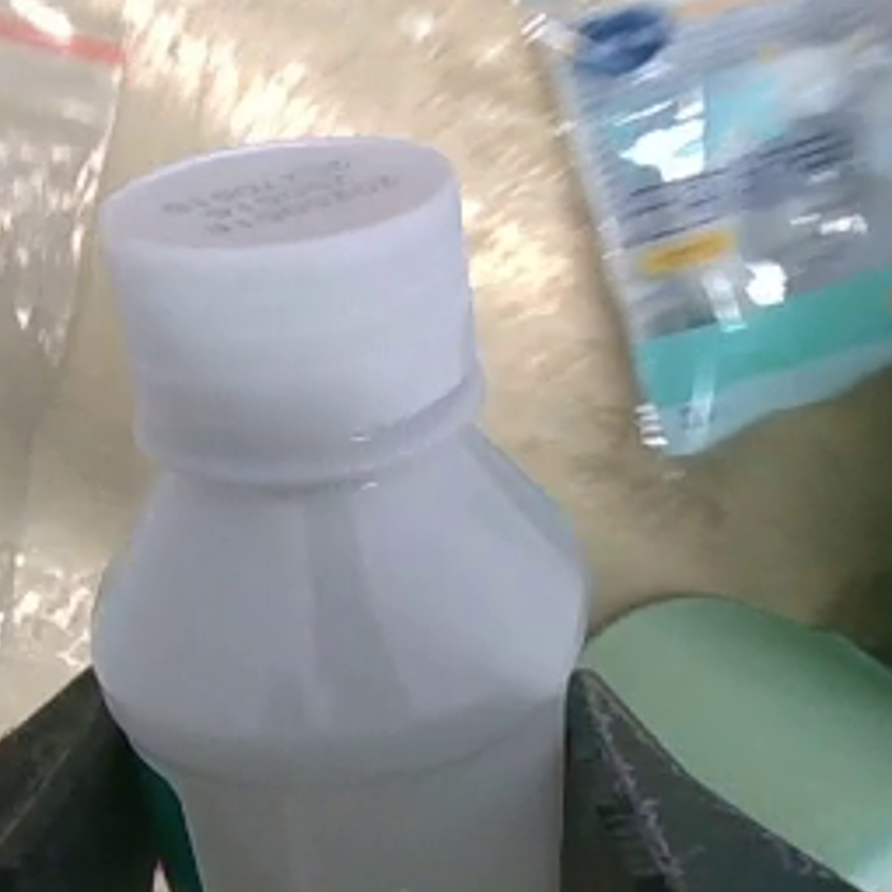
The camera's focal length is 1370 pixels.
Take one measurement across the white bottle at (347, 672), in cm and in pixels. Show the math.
True size ≈ 4.1 cm
Opposite edges: (95, 668), (563, 676)
Apparent size = sqrt((563 - 95)^2 + (676 - 668)^2) = 468 px
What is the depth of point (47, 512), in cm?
21.4
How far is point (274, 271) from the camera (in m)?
0.098
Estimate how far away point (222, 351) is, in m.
0.101
